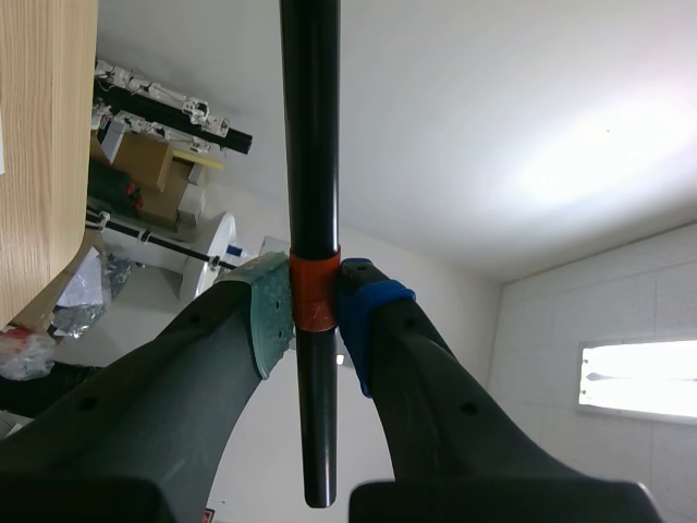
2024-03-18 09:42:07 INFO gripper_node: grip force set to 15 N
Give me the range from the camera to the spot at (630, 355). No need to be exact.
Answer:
180 cm
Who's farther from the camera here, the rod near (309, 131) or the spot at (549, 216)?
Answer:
The spot at (549, 216)
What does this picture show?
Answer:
A two-fingered gripper holds a black rod with a red-orange band in a room with pale walls, with a wooden surface and assorted items off to one side.
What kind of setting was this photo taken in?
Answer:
An indoor room
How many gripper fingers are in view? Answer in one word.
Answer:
Two
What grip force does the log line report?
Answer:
15 N
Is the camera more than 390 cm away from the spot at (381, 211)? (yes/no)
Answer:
No
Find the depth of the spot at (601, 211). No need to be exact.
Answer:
187 cm
